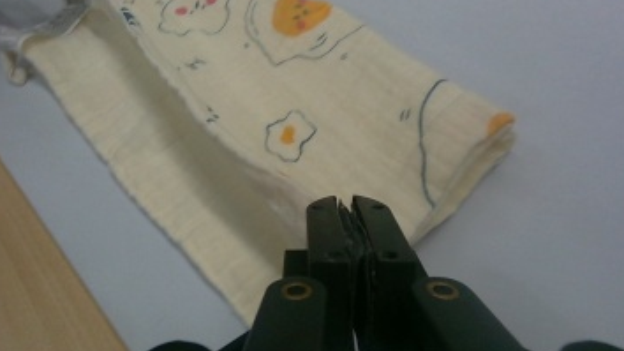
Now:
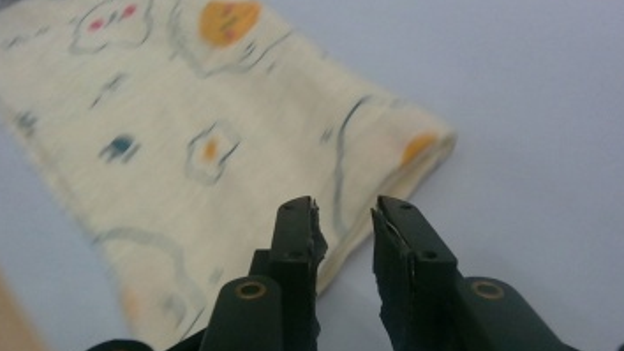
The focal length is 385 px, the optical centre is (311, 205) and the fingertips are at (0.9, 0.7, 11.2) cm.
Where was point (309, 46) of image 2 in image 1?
[380, 38]
